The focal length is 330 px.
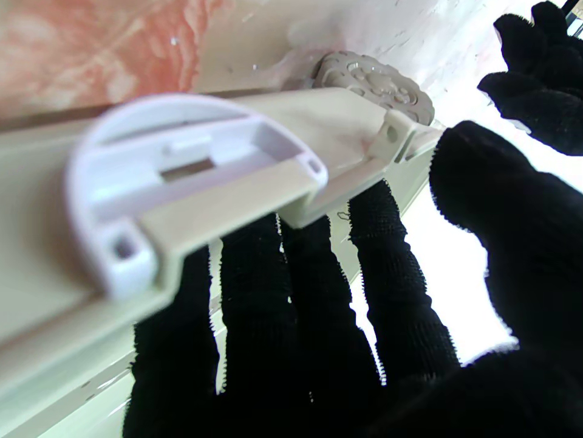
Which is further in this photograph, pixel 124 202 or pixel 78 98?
pixel 78 98

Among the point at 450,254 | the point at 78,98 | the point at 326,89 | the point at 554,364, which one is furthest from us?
the point at 450,254

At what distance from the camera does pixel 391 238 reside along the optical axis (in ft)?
0.366

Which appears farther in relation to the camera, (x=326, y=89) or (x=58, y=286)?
(x=326, y=89)

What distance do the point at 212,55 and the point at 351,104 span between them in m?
0.052

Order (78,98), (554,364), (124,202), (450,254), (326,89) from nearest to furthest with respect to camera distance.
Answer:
(554,364)
(124,202)
(78,98)
(326,89)
(450,254)

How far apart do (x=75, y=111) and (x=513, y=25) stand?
183mm

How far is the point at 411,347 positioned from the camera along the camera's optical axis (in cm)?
9.1

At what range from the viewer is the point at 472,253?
643 mm

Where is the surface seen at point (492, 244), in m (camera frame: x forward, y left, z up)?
(0.057, -0.037, -0.005)

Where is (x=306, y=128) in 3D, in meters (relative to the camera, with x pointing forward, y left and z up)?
(0.109, -0.005, 0.030)

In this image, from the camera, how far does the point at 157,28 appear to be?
0.098 meters

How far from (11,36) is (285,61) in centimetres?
9.0

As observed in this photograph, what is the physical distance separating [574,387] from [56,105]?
0.407 feet

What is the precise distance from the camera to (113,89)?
10.1 centimetres

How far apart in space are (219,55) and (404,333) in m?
0.109

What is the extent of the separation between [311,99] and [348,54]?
0.186 ft

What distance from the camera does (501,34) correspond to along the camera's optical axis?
0.150 metres

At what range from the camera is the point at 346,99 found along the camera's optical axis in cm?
12.8

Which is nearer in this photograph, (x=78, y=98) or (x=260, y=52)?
(x=78, y=98)

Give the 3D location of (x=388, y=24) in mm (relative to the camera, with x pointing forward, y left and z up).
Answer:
(176, -54, 106)

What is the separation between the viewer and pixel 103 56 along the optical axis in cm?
9.3

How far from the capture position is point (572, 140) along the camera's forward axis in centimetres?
10.9
